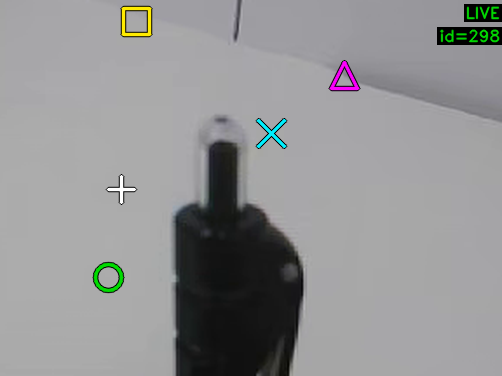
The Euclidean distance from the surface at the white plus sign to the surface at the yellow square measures 374 millimetres.
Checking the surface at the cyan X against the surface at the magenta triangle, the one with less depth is the surface at the cyan X.
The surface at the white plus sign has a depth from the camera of 583 millimetres.
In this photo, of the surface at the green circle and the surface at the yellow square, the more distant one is the surface at the yellow square.
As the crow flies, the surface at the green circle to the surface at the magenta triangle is 422 millimetres.
